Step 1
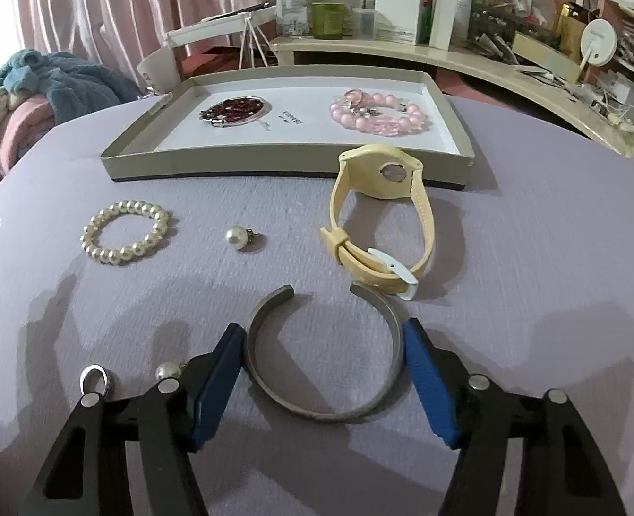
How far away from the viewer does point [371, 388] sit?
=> around 0.110 m
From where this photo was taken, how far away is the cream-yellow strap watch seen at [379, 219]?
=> around 0.166 m
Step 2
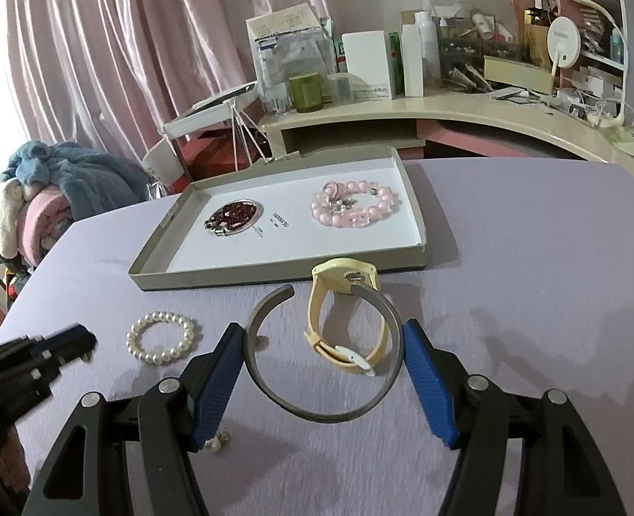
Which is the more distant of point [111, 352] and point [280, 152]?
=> point [280, 152]
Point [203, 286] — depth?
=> around 0.269 m
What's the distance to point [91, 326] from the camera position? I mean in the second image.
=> around 0.261 m
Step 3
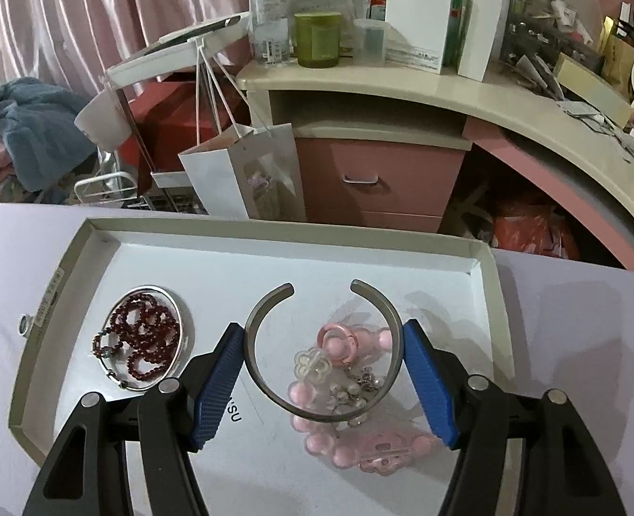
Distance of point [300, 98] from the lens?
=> around 0.477 m
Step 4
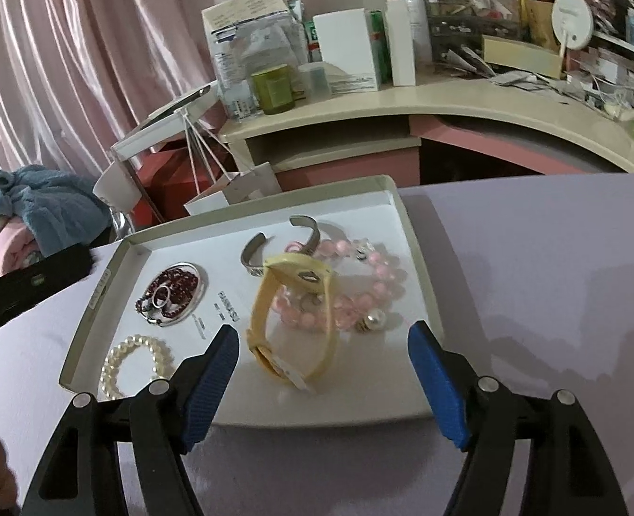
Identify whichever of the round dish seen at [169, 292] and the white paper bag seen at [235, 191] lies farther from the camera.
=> the white paper bag
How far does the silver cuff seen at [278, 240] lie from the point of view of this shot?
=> around 0.250 m
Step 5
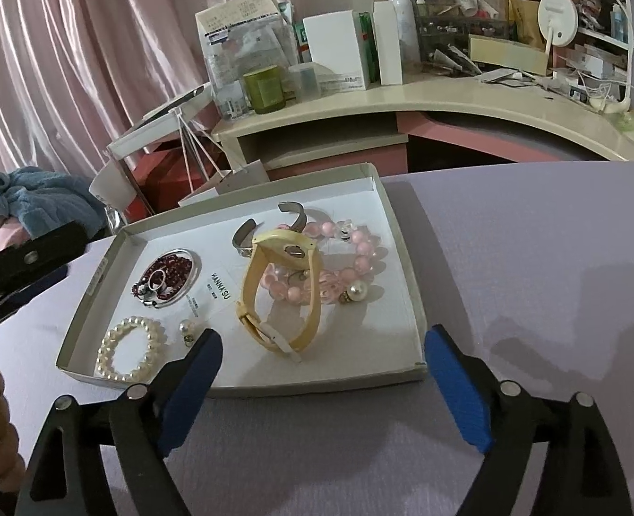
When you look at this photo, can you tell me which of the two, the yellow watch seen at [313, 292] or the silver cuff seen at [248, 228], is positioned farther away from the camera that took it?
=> the silver cuff
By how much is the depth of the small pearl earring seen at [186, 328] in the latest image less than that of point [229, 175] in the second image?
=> 0.194 m
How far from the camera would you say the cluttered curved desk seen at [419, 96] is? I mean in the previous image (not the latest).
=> around 0.476 m
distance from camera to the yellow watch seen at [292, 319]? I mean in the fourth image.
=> around 0.187 m
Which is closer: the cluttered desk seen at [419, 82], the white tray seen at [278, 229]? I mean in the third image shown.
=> the white tray
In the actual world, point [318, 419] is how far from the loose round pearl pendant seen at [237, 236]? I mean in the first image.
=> around 0.100 m
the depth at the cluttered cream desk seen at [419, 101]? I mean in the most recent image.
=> around 0.461 m
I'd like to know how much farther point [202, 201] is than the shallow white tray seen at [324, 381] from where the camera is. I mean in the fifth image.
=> around 0.149 m
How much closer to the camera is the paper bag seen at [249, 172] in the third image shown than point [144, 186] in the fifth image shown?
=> 0.147 m
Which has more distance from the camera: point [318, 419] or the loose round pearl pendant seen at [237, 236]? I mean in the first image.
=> the loose round pearl pendant seen at [237, 236]
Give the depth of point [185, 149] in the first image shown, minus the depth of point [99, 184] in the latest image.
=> -0.307 m
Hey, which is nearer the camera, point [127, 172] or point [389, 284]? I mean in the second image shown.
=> point [389, 284]
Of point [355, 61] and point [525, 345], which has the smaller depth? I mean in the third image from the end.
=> point [525, 345]
